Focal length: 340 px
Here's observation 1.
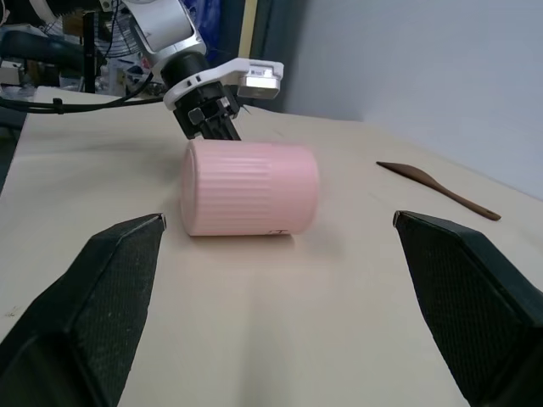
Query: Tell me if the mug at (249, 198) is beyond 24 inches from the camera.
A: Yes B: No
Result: B
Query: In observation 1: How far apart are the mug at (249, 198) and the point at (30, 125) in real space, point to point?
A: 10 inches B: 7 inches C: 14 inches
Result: C
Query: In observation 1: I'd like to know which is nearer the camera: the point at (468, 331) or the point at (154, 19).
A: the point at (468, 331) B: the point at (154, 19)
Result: A
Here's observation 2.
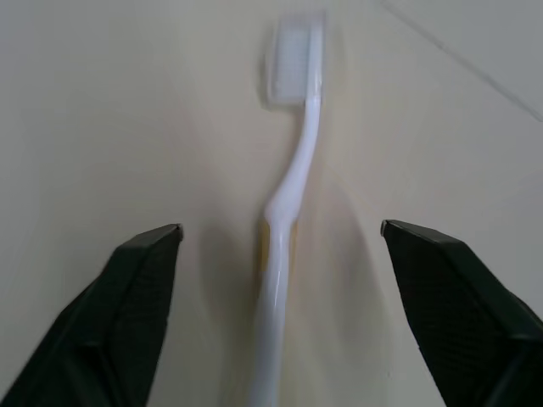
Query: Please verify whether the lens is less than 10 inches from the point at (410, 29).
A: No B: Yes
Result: B
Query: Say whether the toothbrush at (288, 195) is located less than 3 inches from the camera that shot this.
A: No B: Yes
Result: A
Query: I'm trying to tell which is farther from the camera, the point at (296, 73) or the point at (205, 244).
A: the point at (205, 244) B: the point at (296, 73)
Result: B
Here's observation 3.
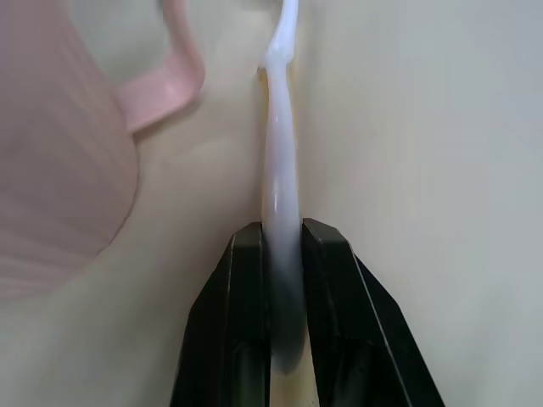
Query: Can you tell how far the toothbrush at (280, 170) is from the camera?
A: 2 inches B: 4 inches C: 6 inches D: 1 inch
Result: B
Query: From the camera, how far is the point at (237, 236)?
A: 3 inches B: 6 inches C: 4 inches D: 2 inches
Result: A
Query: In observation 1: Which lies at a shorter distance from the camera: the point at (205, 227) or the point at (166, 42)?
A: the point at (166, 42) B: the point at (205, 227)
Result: B
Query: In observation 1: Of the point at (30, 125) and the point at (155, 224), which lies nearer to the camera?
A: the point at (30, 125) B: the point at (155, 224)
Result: B
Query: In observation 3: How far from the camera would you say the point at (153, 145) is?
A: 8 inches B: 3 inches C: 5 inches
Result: C
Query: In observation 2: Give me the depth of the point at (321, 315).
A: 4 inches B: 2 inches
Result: A
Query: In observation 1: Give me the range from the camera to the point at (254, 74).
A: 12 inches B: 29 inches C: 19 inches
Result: A
